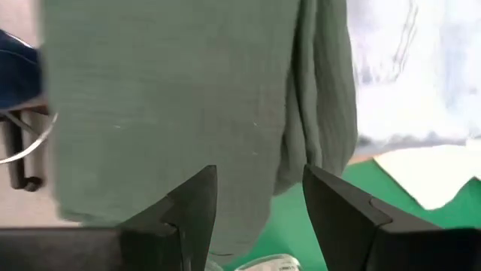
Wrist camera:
Which direction along the image's vertical axis must the gripper shift to point at the garment located at column 196, row 83?
A) down
B) up
B)
For alignment with the garment located at column 196, row 83, is a left correction of the hand required?
A) Yes
B) No
A)
How deep is the garment located at column 196, row 83 relative to the fingertips, in the gripper's pointing direction?
A) 19.5 cm
B) 6.4 cm
C) 9.3 cm
D) 13.4 cm
C)
